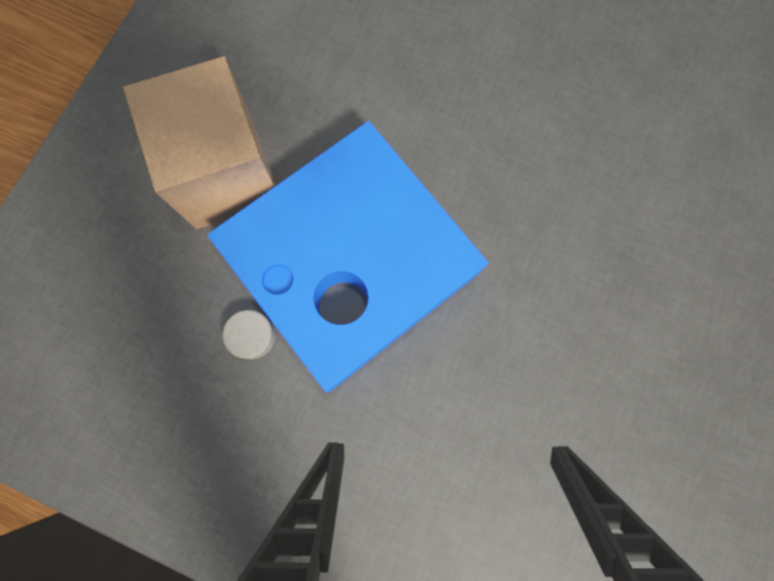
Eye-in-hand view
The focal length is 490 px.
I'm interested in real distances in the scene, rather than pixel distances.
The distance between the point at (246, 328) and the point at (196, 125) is 0.170m.
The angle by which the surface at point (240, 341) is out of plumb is 90 degrees.
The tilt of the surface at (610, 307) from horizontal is 0 degrees.
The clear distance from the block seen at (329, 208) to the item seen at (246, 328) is 0.004m.
